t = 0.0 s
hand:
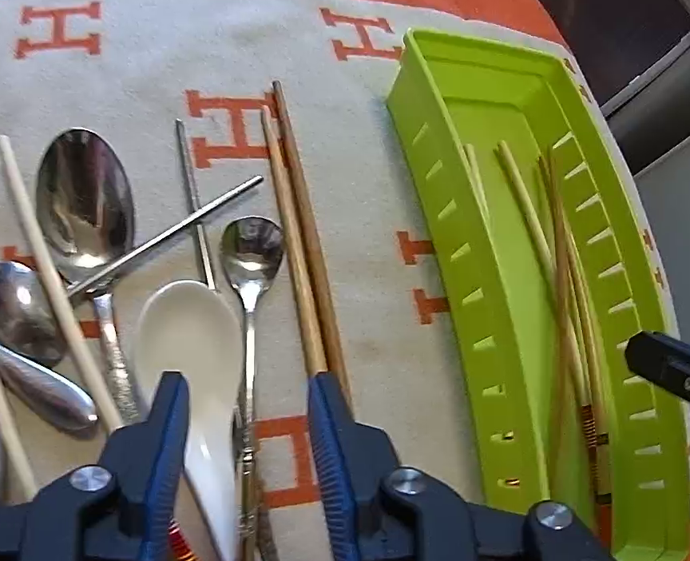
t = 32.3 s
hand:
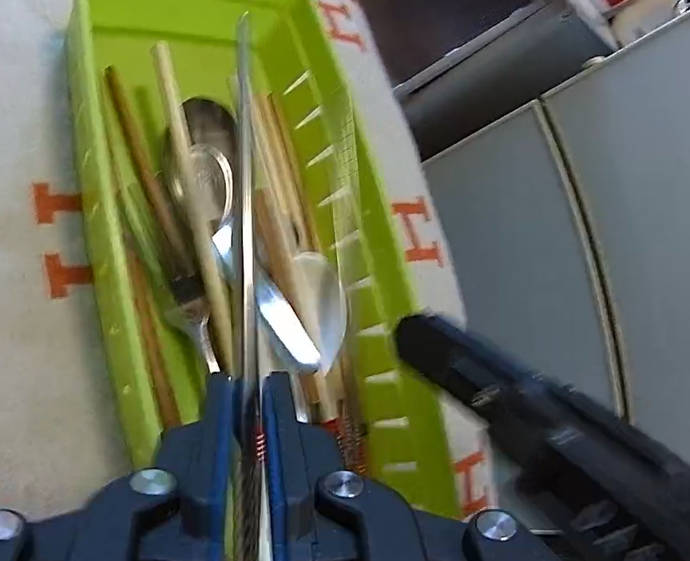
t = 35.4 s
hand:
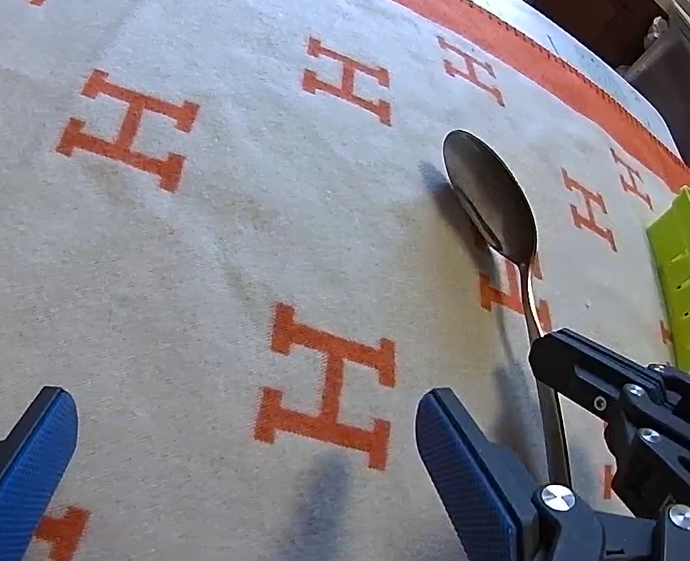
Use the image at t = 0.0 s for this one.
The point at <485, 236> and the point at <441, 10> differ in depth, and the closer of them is the point at <485, 236>.
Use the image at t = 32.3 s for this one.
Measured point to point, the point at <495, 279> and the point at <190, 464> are 0.594 metres apart.
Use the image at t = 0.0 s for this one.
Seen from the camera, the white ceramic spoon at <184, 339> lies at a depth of 0.167 metres.
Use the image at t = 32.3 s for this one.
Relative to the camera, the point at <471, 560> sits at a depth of 0.069 metres.
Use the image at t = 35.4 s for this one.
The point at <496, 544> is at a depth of 0.076 metres.
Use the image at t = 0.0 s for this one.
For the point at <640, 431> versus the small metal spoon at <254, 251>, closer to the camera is the small metal spoon at <254, 251>.
